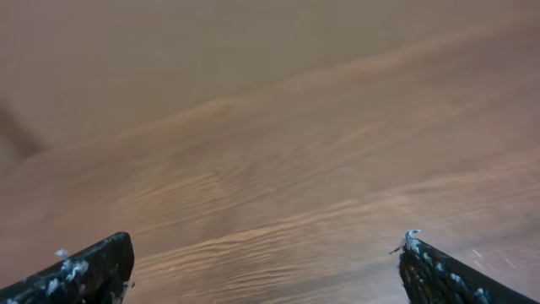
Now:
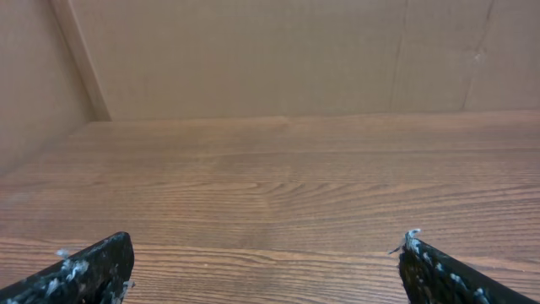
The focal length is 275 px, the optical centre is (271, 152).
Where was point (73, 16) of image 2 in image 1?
out of view
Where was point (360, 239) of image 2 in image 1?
[320, 196]
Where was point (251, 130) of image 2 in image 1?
[198, 120]
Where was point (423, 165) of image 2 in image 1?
[369, 107]
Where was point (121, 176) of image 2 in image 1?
[70, 204]
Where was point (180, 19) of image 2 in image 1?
[86, 22]
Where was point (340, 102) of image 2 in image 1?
[280, 68]
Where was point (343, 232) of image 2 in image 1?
[303, 194]
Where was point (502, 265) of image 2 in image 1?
[451, 181]
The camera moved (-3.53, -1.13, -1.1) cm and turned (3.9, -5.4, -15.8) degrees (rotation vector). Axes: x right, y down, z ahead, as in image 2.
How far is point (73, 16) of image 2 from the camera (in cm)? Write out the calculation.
Match in image 1: out of view, so can't triangulate
Estimated depth ~ 57.1 cm
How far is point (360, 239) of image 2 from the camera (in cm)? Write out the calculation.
Match in image 1: (320, 196)
Lens distortion: small
With the camera's turn undone = (320, 196) rotated by (-3.9, 5.4, 15.8) degrees = (331, 232)
Disparity in x = 331 - 360 = -29 px
Pixels from centre = 331 - 271 = 60 px
Depth = (focal length * move right - pixels from centre * move ahead) / disparity = (275 * (-3.53) - 60 * (-1.1)) / (-29) = (-970.75 - (-66)) / (-29) = -904.75 / (-29) = 31.2 cm
